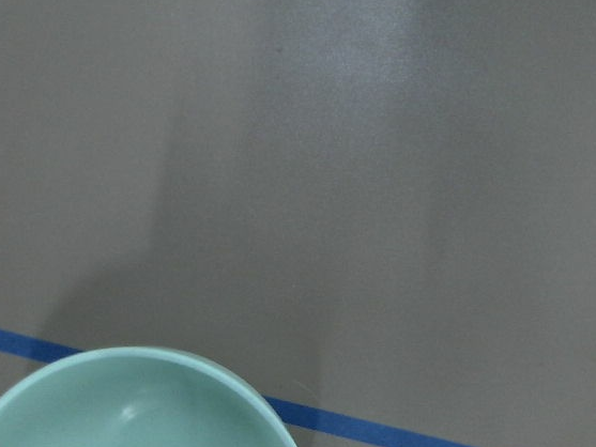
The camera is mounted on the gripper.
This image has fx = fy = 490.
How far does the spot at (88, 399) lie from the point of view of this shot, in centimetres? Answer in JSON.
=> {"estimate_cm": 20}
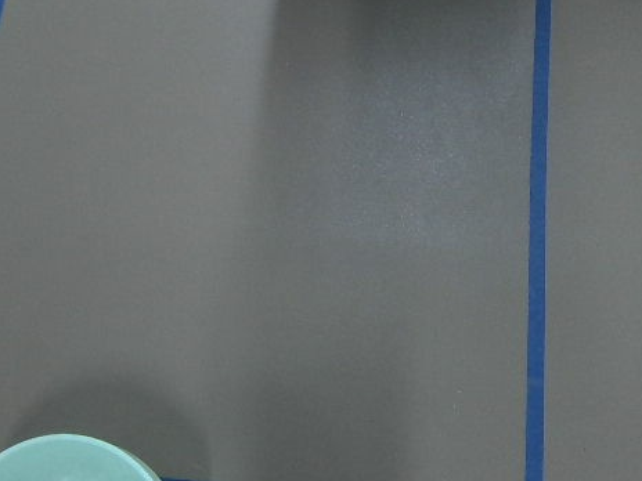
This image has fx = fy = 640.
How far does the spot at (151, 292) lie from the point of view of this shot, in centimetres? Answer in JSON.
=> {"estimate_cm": 42}
